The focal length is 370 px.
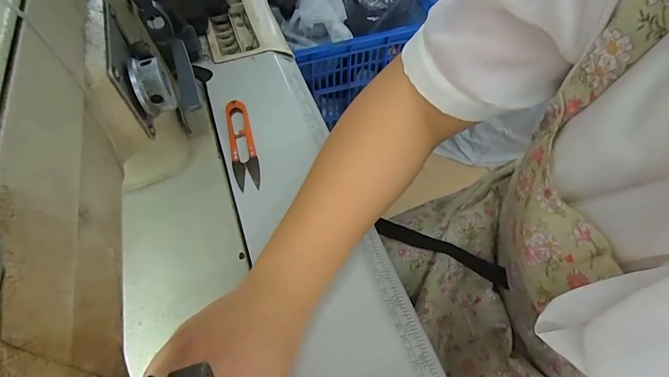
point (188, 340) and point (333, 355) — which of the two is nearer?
point (188, 340)

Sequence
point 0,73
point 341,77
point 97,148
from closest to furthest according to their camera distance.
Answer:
point 0,73, point 97,148, point 341,77

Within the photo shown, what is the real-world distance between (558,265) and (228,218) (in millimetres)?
272

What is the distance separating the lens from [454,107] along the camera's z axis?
284mm

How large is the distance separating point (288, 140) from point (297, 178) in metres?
0.050

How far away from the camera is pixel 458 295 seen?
1.492ft

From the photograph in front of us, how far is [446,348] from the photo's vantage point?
444 millimetres

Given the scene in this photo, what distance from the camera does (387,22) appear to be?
75.3 cm

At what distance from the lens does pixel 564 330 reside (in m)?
0.240

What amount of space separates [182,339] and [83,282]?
0.111 meters

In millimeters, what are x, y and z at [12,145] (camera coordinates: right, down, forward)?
(-107, -14, 123)

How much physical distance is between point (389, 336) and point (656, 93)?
0.232 meters

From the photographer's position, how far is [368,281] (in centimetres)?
32.1

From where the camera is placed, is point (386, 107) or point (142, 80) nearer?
point (142, 80)

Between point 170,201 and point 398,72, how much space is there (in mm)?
242

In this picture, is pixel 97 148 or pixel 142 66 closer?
pixel 97 148

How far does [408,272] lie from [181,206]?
0.929 feet

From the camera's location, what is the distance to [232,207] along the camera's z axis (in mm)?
356

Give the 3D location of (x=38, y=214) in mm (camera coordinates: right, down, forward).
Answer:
(-101, 9, 126)

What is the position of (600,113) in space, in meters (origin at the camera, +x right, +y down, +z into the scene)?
(0.157, -0.044, 0.218)

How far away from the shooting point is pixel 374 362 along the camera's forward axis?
0.286 m

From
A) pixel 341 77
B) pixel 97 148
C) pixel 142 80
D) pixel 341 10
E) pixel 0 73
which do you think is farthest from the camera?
pixel 341 77

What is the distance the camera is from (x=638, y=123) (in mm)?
199
